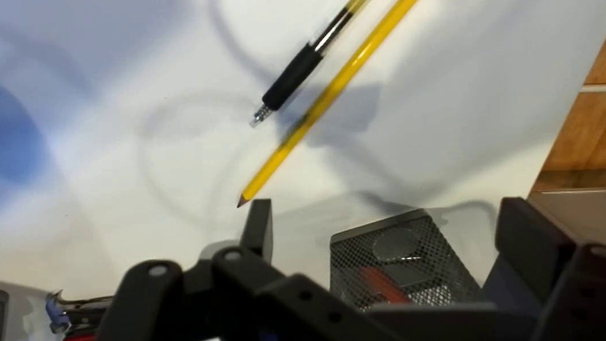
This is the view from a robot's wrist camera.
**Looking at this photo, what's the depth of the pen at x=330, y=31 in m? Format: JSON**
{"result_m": 0.206}

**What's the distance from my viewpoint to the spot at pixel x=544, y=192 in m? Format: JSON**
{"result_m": 1.129}

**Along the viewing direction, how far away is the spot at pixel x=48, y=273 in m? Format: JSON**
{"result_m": 0.289}

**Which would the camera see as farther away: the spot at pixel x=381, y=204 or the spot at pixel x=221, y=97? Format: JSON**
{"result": "spot at pixel x=381, y=204"}

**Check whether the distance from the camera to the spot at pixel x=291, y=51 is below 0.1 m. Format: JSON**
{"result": false}

